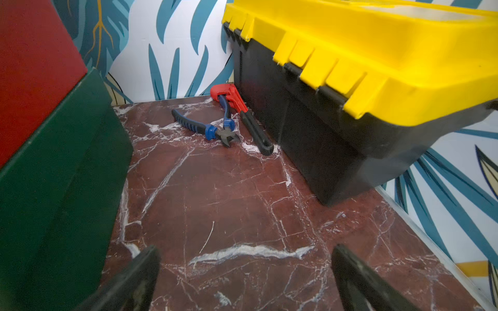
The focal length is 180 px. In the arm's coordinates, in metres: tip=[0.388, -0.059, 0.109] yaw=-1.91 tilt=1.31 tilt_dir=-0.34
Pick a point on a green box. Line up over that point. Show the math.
Green box: pixel (59, 172)
Where the gripper would land: (243, 297)
Gap right in the picture ≈ -0.143 m
Gap up in the picture ≈ 0.051 m
Picture right, in the arm's axes = (cos(yaw), sin(yaw)) = (cos(-1.91), sin(-1.91)) = (-0.333, -0.943)
Picture up, in the arm's axes = (-sin(yaw), cos(yaw)) = (0.943, -0.333)
Move = gap right × picture right + gap up × picture up = -0.143 × (-0.333, -0.943) + 0.051 × (0.943, -0.333) = (0.096, 0.118) m
Target = tip + move = (0.388, -0.059) + (0.096, 0.118) = (0.484, 0.059) m
Distance to move = √(0.096² + 0.118²) = 0.152 m
Lined up already (within 0.02 m)? 0.152 ≥ 0.02, so no
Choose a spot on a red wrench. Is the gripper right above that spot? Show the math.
Red wrench: pixel (234, 99)
Where the gripper would land: (243, 297)
Gap right in the picture ≈ -0.024 m
Gap up in the picture ≈ 0.303 m
Picture right, in the arm's axes = (cos(yaw), sin(yaw)) = (cos(-1.91), sin(-1.91)) = (-0.333, -0.943)
Picture up, in the arm's axes = (-sin(yaw), cos(yaw)) = (0.943, -0.333)
Move = gap right × picture right + gap up × picture up = -0.024 × (-0.333, -0.943) + 0.303 × (0.943, -0.333) = (0.294, -0.078) m
Target = tip + move = (0.388, -0.059) + (0.294, -0.078) = (0.682, -0.137) m
Distance to move = √(0.294² + (-0.078)²) = 0.304 m
Lined up (within 0.02 m)? 0.304 ≥ 0.02, so no
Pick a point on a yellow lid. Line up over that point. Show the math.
Yellow lid: pixel (377, 54)
Where the gripper would land: (243, 297)
Gap right in the picture ≈ 0.089 m
Gap up in the picture ≈ 0.095 m
Picture right, in the arm's axes = (cos(yaw), sin(yaw)) = (cos(-1.91), sin(-1.91)) = (-0.333, -0.943)
Picture up, in the arm's axes = (-sin(yaw), cos(yaw)) = (0.943, -0.333)
Move = gap right × picture right + gap up × picture up = 0.089 × (-0.333, -0.943) + 0.095 × (0.943, -0.333) = (0.060, -0.116) m
Target = tip + move = (0.388, -0.059) + (0.060, -0.116) = (0.448, -0.175) m
Distance to move = √(0.060² + (-0.116)²) = 0.131 m
Lined up already (within 0.02 m)? 0.131 ≥ 0.02, so no
